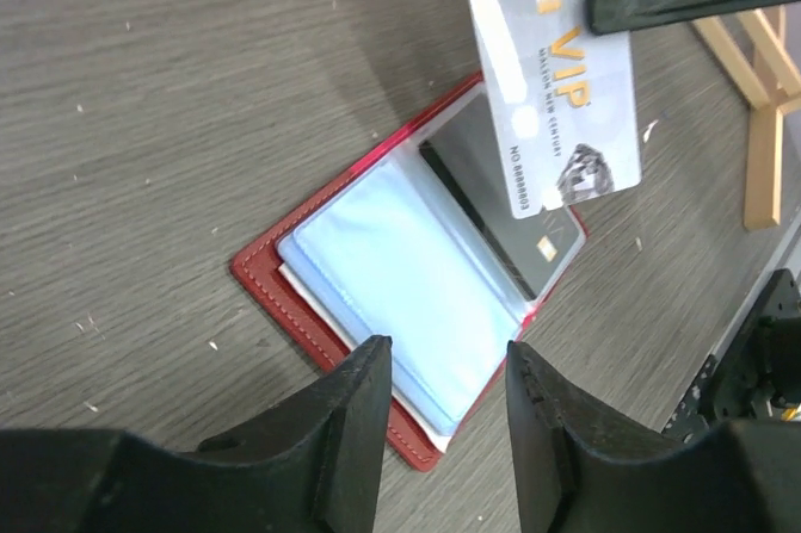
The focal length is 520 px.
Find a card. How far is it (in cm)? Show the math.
Location: (555, 68)
Edges: (491, 110), (632, 83)
Size in pixels = √((632 - 491)² + (110 - 83)²) = 144 px
Physical size ≈ 5.3 cm
Distance from the camera = focal length · physical size / size in pixels = 520 · 5.3 / 144 = 19.1 cm
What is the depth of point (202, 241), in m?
0.162
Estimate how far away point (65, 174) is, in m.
0.142
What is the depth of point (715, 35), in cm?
42.3
